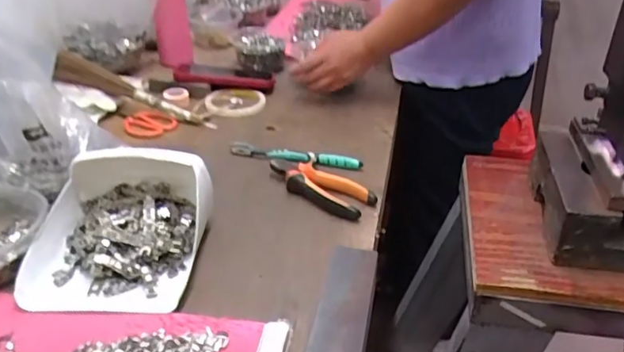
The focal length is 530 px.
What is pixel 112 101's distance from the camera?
0.861 m

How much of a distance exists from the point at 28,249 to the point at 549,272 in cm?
55.1

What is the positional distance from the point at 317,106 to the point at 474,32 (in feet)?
0.954

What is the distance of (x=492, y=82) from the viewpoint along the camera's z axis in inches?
36.45

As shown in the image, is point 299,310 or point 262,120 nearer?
point 299,310

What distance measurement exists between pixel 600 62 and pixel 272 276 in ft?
6.137

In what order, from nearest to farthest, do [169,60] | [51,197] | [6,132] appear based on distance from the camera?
1. [6,132]
2. [51,197]
3. [169,60]

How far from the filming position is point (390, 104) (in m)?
0.896

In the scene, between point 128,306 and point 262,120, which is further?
point 262,120

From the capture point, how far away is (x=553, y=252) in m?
0.611

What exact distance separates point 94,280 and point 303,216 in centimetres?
22.9

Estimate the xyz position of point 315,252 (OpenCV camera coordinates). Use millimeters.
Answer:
(5, 82, 575)

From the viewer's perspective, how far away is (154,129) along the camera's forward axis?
0.825m

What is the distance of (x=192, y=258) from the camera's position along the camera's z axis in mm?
549

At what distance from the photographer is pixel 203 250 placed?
23.16 inches

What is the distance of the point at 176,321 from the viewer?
49.4 centimetres

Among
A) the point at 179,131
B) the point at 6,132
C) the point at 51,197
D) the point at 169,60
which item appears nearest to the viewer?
the point at 6,132

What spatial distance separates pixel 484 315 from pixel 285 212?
26.6cm

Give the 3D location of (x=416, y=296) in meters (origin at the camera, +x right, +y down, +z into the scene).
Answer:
(0.194, 0.221, 0.965)

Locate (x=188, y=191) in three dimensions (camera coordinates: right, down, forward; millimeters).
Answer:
(-139, 18, 629)

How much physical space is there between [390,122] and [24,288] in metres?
0.535

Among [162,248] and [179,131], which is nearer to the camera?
[162,248]

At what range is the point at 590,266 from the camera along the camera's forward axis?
59.8cm
